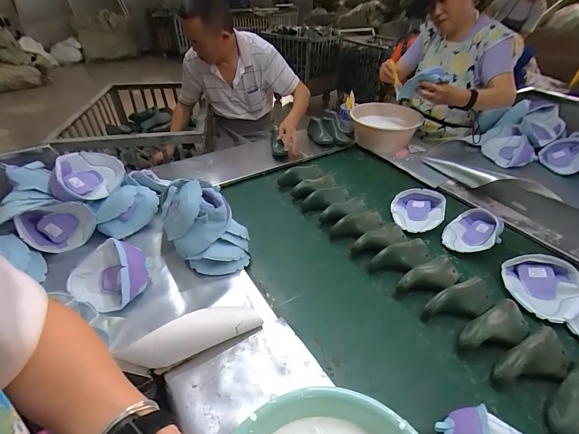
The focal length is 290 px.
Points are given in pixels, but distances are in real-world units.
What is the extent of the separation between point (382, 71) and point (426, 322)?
105.9cm

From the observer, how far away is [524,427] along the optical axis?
50.8 centimetres

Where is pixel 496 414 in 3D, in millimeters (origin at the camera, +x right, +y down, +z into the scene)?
(371, 354, 518)

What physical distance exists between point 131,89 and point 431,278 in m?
1.838

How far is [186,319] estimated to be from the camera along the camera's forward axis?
1.761ft

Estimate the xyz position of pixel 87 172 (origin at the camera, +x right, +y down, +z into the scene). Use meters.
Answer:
(-0.568, -0.125, 0.813)

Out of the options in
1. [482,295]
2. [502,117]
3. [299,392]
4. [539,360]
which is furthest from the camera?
[502,117]

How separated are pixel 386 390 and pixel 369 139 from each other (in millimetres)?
1022

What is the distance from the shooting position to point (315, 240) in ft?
2.830

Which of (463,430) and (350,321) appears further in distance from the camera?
(350,321)

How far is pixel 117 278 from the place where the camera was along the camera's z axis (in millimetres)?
655

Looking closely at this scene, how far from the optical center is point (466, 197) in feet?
3.429

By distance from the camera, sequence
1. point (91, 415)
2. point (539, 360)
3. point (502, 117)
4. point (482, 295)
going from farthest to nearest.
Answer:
1. point (502, 117)
2. point (482, 295)
3. point (539, 360)
4. point (91, 415)

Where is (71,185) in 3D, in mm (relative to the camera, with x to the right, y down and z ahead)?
(-579, -85, 768)

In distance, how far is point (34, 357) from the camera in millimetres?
286

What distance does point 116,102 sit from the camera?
5.463 feet

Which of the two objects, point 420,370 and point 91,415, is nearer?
point 91,415

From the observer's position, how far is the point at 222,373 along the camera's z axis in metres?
0.540

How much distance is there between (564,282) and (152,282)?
1001 millimetres

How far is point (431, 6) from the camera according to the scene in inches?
54.89

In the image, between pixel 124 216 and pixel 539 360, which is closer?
pixel 539 360

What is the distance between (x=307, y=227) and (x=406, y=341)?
0.426 m

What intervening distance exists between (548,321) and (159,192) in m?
1.065
